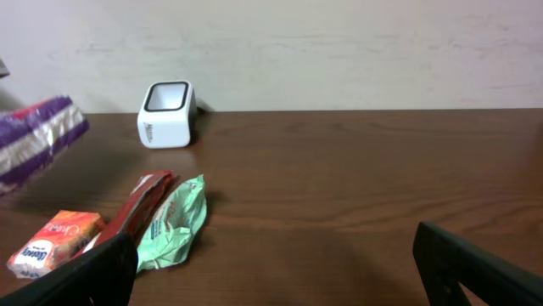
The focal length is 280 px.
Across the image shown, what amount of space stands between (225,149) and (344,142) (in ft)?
0.683

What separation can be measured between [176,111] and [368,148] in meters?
0.329

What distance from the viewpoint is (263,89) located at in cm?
58.7

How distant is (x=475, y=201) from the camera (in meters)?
0.339

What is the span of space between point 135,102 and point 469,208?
649 mm

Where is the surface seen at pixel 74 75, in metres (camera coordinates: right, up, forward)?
(-0.431, 0.169, 0.603)

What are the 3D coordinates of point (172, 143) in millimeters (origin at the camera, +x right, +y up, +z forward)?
(-170, 15, 485)

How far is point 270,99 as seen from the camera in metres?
0.597

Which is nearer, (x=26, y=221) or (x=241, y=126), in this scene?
(x=26, y=221)

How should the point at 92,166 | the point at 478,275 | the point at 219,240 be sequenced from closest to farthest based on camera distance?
the point at 478,275
the point at 219,240
the point at 92,166

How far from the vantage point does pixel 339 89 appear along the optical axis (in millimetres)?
573

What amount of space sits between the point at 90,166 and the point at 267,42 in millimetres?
385

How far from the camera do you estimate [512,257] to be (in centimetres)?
27.1

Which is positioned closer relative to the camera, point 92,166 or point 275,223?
point 275,223

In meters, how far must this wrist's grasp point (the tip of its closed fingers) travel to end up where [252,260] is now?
0.205

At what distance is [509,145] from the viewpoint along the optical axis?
0.447 metres

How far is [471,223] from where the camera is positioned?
1.017 ft

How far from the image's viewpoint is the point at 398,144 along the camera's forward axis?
46.5 centimetres

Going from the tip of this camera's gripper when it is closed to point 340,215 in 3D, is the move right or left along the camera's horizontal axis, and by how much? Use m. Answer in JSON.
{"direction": "right", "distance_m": 0.087}

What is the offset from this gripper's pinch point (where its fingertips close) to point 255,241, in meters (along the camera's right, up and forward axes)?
(-0.014, -0.064, 0.209)

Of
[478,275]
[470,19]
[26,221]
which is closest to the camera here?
[478,275]

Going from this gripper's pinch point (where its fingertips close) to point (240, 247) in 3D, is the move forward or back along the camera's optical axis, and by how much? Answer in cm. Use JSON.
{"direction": "forward", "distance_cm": 20.4}

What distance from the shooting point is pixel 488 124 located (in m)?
0.510

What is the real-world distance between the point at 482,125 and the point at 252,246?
493 millimetres

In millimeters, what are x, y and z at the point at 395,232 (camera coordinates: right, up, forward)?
(141, -90, 305)

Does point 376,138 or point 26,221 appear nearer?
point 26,221

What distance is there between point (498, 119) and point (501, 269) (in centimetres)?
61.5
